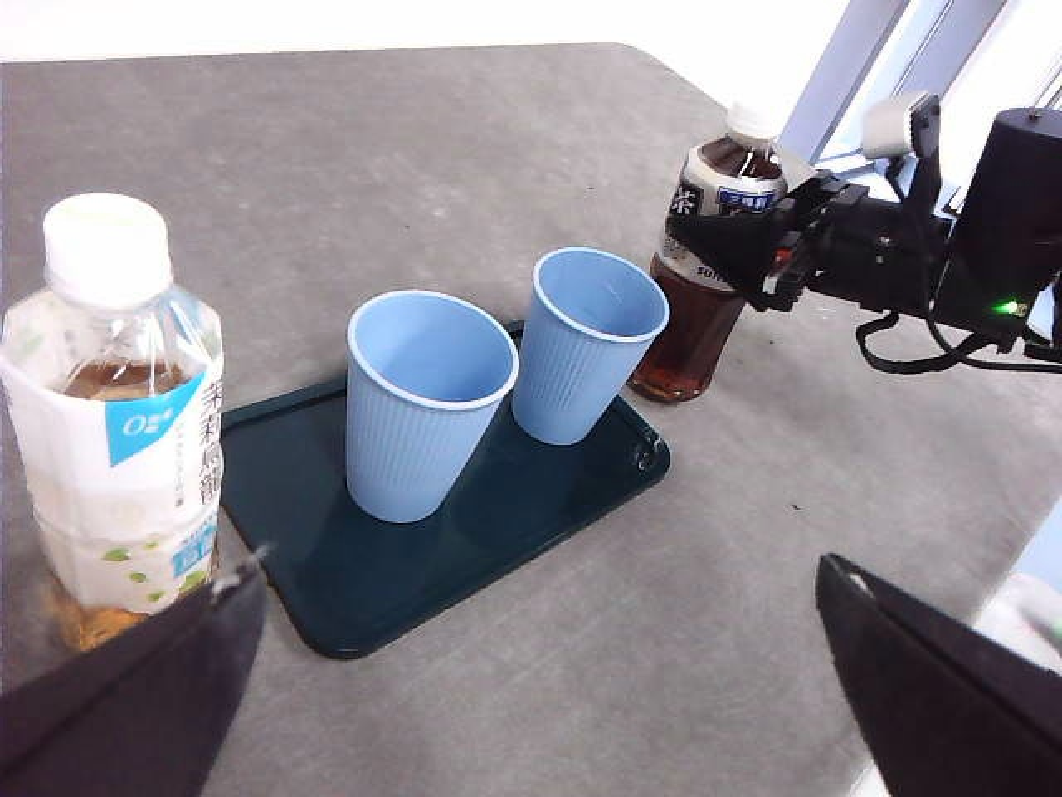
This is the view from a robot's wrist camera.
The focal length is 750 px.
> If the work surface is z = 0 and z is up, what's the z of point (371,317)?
0.108 meters.
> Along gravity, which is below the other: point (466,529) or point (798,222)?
Point (466,529).
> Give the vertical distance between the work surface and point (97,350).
0.182 meters.
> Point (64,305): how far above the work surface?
0.191 meters.
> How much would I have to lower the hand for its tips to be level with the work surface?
0.254 meters.
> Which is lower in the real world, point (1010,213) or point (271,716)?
Point (271,716).
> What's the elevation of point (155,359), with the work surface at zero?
0.180 meters.
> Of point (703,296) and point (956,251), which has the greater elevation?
Point (956,251).
